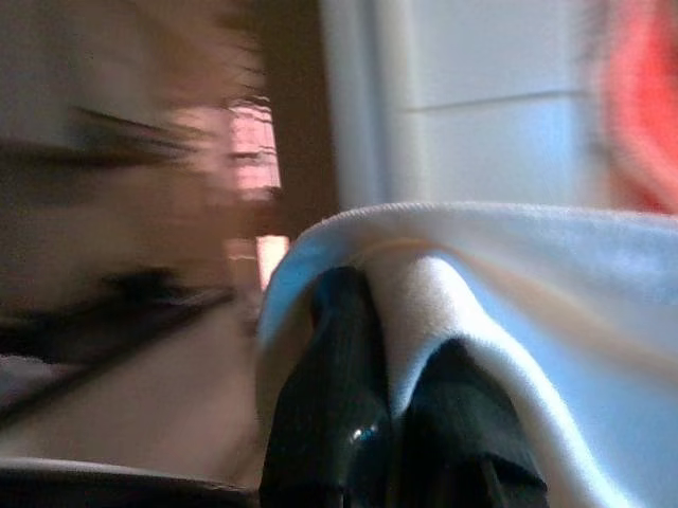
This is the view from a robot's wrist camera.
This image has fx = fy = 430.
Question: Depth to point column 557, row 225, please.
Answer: Roughly 2.9 inches.

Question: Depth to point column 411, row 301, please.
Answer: Roughly 2.7 inches.

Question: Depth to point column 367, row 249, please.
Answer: Roughly 3.6 inches.

